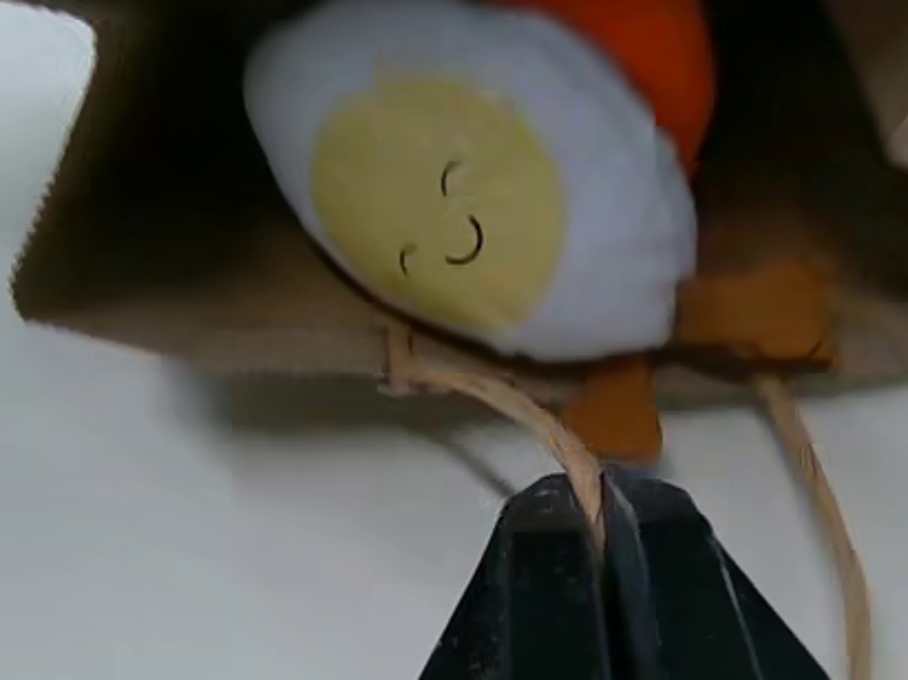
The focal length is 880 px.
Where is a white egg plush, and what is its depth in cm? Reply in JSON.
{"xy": [454, 142], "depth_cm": 15.4}
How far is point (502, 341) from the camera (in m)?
0.164
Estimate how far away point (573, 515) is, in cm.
8.2
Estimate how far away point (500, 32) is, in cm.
15.2
